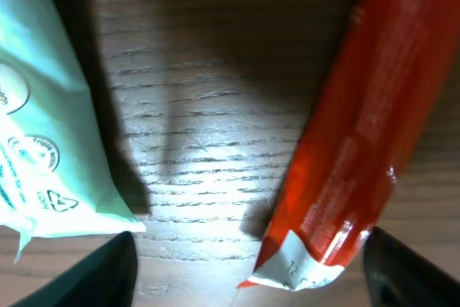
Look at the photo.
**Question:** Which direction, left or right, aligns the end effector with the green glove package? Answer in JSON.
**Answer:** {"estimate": "left"}

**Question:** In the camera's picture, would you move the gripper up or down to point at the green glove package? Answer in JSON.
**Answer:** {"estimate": "up"}

